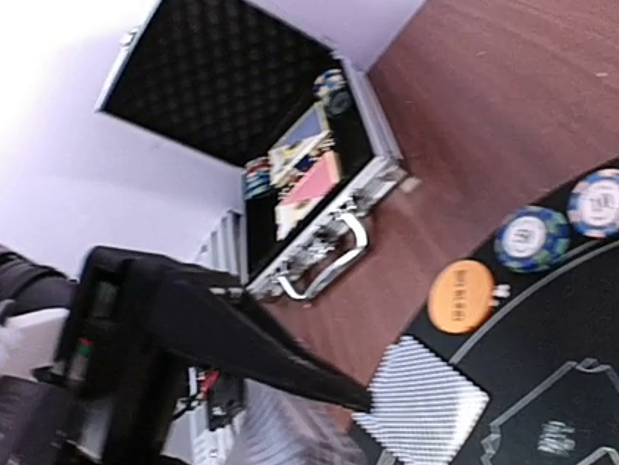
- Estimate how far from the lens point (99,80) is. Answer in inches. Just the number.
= 21.6
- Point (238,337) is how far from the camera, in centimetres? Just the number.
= 14.6
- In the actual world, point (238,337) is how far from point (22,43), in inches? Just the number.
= 21.1
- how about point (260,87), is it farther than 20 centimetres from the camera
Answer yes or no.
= yes
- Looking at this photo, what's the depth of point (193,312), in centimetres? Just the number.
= 14.5
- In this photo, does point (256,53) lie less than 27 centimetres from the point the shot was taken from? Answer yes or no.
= no
